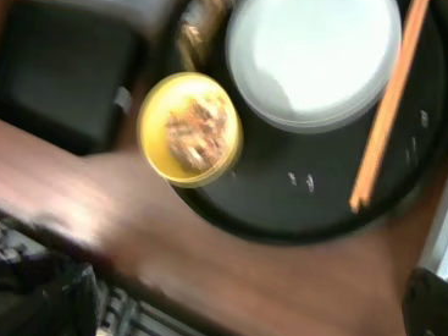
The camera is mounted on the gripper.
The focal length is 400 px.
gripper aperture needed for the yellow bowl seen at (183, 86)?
0.118 meters

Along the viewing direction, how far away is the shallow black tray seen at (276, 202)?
0.439 meters

